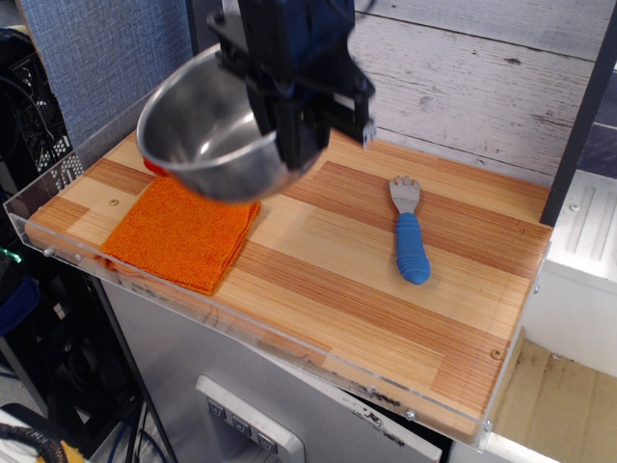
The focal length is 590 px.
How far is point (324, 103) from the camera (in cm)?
27.2
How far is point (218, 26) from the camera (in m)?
0.286
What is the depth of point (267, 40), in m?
0.254
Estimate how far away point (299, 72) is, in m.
0.259
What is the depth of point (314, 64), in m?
0.261
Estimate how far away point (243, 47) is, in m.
0.274
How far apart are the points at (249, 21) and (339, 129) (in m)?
0.062
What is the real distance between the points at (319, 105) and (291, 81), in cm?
2.3
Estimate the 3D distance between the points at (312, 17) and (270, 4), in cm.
2.4
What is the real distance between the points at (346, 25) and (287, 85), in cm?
3.9
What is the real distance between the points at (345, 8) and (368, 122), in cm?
5.3
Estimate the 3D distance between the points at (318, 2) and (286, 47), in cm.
2.3
